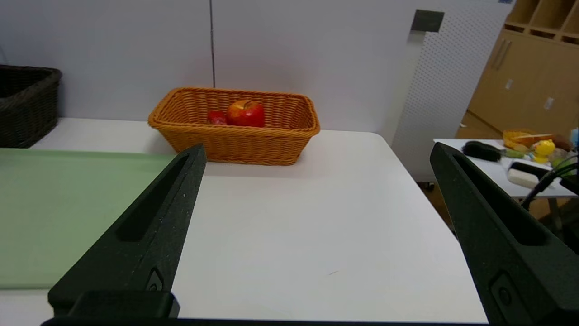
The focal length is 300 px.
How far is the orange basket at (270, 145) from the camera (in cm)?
48.9
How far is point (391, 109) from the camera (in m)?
0.715
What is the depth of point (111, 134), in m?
0.603
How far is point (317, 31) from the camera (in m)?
0.590
